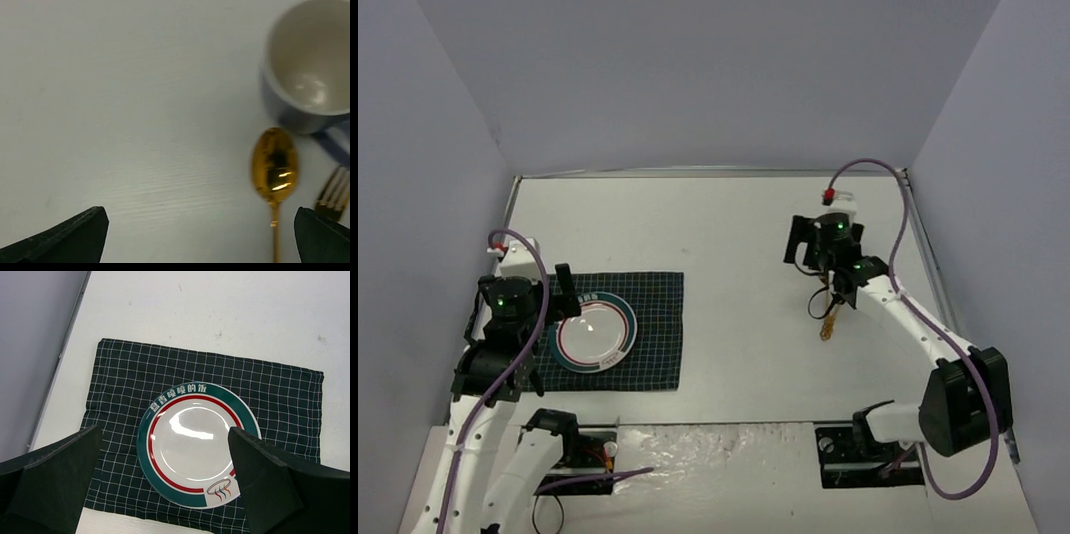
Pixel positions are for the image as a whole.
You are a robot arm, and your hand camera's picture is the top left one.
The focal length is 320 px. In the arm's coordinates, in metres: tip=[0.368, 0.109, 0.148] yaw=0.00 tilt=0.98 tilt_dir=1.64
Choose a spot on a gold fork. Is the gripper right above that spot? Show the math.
Gold fork: at (337, 190)
Going straight down, the gripper lands at: (218, 210)
Error right in the image ≈ 0.107 m
Error up in the image ≈ 0.016 m
Image right, in the arm's axes = (cos(yaw), sin(yaw)) = (cos(0.00), sin(0.00)) = (1.000, 0.000)
Image up, in the arm's axes = (-sin(yaw), cos(yaw)) = (0.000, 1.000)
Move = error right × image right + error up × image up = 0.107 × (1.000, 0.000) + 0.016 × (0.000, 1.000) = (0.107, 0.016) m
New position = tip + move = (0.368, 0.109) + (0.107, 0.016) = (0.475, 0.125) m
Length of the move = √(0.107² + 0.016²) = 0.108 m
Lined up (within 0.02 m)? 0.108 ≥ 0.02, so no
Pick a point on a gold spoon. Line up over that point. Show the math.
Gold spoon: at (274, 170)
Going straight down, the gripper lands at: (218, 210)
Error right in the image ≈ 0.051 m
Error up in the image ≈ 0.035 m
Image right, in the arm's axes = (cos(yaw), sin(yaw)) = (cos(0.00), sin(0.00)) = (1.000, 0.000)
Image up, in the arm's axes = (-sin(yaw), cos(yaw)) = (0.000, 1.000)
Move = error right × image right + error up × image up = 0.051 × (1.000, 0.000) + 0.035 × (0.000, 1.000) = (0.051, 0.035) m
New position = tip + move = (0.368, 0.109) + (0.051, 0.035) = (0.419, 0.144) m
Length of the move = √(0.051² + 0.035²) = 0.062 m
Lined up already (within 0.02 m)? 0.062 ≥ 0.02, so no
